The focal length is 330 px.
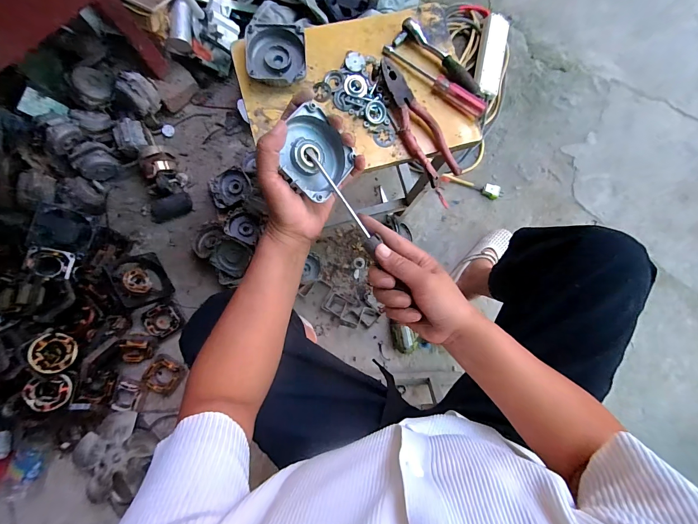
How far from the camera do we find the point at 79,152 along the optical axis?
0.820 metres

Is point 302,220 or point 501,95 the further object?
point 501,95

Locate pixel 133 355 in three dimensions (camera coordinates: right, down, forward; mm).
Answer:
(-523, 229, 814)

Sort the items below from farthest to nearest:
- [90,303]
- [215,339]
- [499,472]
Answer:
[90,303]
[215,339]
[499,472]

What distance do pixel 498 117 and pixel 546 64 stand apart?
10.38 inches

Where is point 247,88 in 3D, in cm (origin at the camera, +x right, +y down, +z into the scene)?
(-14.4, -24.8, 48.1)

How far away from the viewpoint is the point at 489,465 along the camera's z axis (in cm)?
26.3

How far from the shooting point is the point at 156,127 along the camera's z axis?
894mm

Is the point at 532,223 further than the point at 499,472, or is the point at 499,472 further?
the point at 532,223

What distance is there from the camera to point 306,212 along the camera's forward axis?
0.353 metres

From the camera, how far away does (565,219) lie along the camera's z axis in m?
0.966

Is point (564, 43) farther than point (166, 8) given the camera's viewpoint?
Yes

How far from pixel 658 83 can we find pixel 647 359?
92.6 cm

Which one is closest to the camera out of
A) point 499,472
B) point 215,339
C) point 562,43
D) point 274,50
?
point 499,472

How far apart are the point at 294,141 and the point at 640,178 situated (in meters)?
1.128

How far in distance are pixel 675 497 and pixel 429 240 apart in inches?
29.56

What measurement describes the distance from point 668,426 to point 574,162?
77.8 cm

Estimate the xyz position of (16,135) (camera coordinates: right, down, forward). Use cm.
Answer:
(-77.1, -29.2, 78.8)

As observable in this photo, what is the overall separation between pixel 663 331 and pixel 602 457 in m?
0.973

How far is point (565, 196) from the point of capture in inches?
38.22

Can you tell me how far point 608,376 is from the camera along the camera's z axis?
45.1 cm

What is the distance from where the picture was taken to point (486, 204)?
0.965m

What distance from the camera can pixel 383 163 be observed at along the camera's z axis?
0.487 meters
